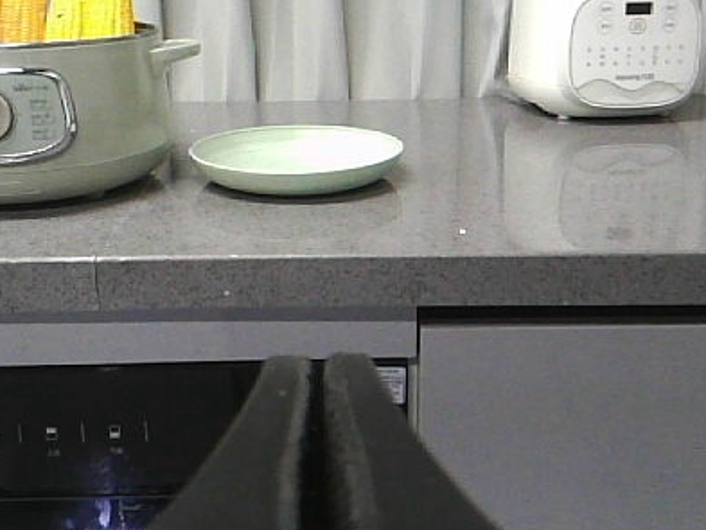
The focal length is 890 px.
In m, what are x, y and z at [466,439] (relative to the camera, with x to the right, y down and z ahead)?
(0.085, 0.130, 0.683)

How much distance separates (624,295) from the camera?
63.7cm

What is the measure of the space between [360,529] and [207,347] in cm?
58.3

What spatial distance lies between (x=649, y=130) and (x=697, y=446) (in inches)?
17.03

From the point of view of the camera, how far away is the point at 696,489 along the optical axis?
2.305 ft

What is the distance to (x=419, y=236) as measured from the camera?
0.660 m

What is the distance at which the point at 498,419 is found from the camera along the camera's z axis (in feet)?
2.223

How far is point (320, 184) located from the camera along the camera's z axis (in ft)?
2.390

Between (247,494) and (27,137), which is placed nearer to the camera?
(247,494)

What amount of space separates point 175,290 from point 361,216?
16.6 centimetres

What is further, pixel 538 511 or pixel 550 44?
pixel 550 44

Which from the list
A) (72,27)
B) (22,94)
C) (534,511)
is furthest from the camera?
(72,27)

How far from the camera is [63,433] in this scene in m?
0.673

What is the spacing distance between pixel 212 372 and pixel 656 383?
324 mm

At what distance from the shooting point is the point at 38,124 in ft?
2.191

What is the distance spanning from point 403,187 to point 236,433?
69.6cm

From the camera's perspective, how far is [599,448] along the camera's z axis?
688 mm

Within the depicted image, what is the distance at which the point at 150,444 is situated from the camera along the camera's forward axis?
680mm

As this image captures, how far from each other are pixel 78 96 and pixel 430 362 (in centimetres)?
33.9

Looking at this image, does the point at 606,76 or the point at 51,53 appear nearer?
the point at 51,53

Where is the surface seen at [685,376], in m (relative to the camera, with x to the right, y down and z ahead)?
(0.241, 0.080, 0.669)

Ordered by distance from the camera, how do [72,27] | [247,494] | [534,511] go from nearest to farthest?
[247,494] → [534,511] → [72,27]

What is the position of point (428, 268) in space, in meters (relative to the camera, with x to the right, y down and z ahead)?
(0.053, 0.002, 0.625)
